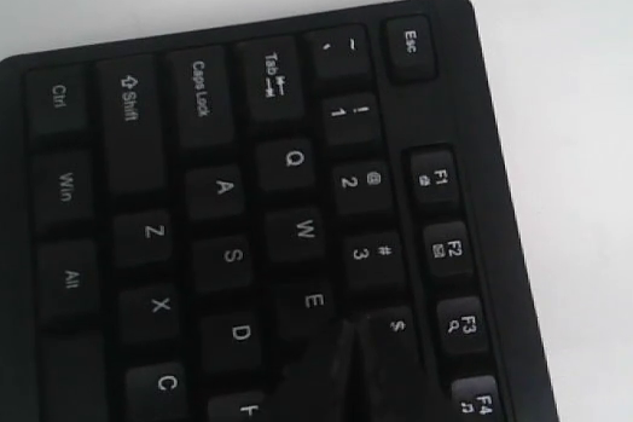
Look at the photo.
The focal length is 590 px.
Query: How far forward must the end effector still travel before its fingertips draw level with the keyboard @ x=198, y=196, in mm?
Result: 45 millimetres
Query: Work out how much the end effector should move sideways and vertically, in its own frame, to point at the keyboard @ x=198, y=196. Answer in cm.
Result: Left 4 centimetres, up 3 centimetres
